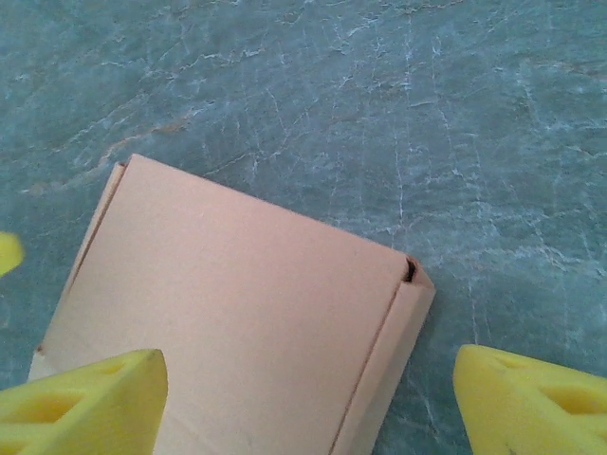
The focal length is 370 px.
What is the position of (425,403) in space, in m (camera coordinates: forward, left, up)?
(0.137, -0.044, -0.067)

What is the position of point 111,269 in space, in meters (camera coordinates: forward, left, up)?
(0.167, 0.089, -0.020)

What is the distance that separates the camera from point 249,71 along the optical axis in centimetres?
21.2

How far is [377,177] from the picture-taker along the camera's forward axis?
0.165 meters

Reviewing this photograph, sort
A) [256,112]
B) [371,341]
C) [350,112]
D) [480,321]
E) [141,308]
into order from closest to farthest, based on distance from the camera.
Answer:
[371,341] → [480,321] → [141,308] → [350,112] → [256,112]

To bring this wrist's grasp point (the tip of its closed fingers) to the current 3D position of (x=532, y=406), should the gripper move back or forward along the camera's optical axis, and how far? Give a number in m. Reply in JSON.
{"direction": "back", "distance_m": 0.030}

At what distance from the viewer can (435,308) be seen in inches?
5.61

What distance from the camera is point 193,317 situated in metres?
0.143

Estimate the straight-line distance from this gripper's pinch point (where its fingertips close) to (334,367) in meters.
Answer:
0.026

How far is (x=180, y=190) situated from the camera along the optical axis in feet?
0.521

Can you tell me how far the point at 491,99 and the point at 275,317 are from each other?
0.122 metres

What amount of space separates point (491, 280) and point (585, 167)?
0.169 ft

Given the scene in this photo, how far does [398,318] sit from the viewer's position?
11.2 cm

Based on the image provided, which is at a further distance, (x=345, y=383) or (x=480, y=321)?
(x=480, y=321)

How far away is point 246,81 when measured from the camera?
211 mm

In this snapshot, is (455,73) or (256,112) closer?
(455,73)

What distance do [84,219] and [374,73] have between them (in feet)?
0.685

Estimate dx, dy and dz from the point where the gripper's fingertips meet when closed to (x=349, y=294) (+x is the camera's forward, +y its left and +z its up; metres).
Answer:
(0.025, -0.013, 0.013)

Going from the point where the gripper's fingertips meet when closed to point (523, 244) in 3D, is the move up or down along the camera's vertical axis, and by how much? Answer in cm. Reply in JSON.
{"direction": "up", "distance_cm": 2.8}

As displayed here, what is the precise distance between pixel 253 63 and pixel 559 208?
16.9cm

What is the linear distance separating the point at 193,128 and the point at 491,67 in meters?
0.160

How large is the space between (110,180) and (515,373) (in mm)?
180

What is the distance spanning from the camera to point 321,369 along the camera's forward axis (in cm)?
11.8

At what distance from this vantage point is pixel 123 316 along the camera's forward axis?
0.158 m

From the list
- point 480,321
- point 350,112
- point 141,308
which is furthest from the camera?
point 350,112

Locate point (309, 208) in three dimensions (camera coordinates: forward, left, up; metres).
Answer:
(0.176, -0.001, 0.008)

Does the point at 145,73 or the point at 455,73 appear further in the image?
the point at 145,73
